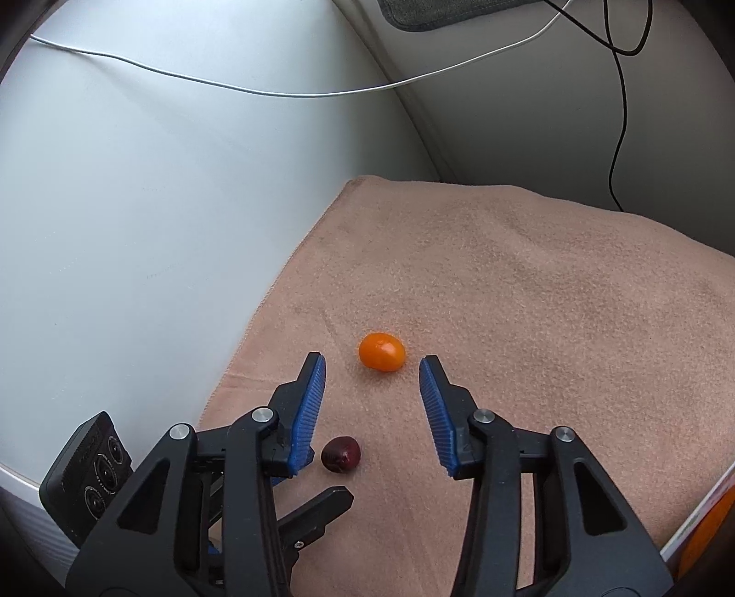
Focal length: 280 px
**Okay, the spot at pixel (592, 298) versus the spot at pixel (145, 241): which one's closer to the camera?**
The spot at pixel (592, 298).

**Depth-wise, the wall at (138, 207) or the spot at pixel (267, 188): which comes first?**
The wall at (138, 207).

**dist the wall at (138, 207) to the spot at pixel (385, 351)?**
0.206 meters.

